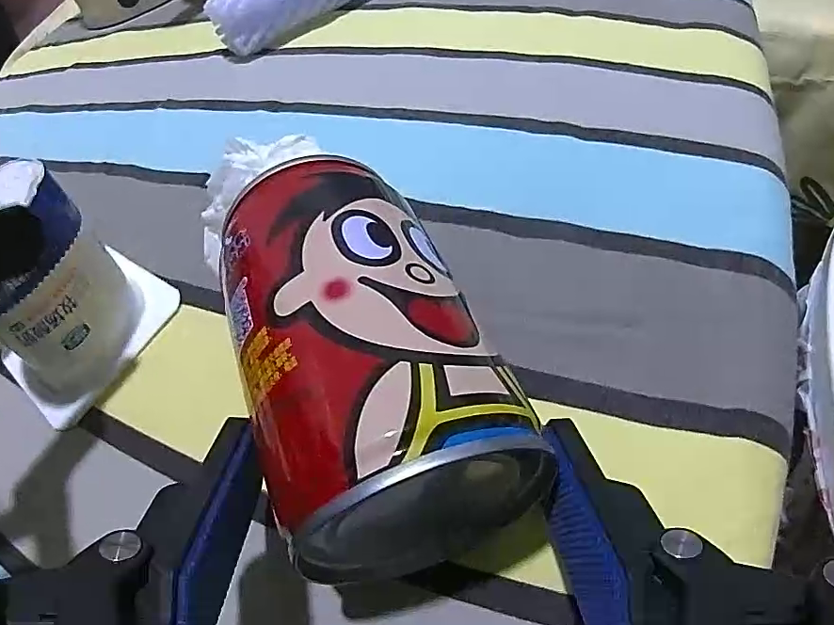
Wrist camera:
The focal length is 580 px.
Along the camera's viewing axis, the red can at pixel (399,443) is 8 cm out.
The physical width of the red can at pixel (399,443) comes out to 4 cm.
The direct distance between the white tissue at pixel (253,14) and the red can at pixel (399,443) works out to 26 cm.
